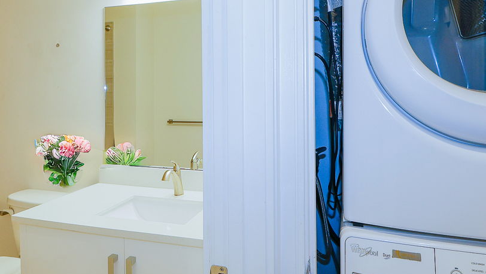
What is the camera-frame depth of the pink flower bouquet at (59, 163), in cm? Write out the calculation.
Edge pixels: (35, 149), (91, 149)
True size parallel to the image plane ≈ 29.0 cm
Apparent size = 91 − 35 = 56 px
Focal length ≈ 390 px
Depth = focal length × true size ÷ apparent size = 390 × 29.0 ÷ 56 = 202.0 cm
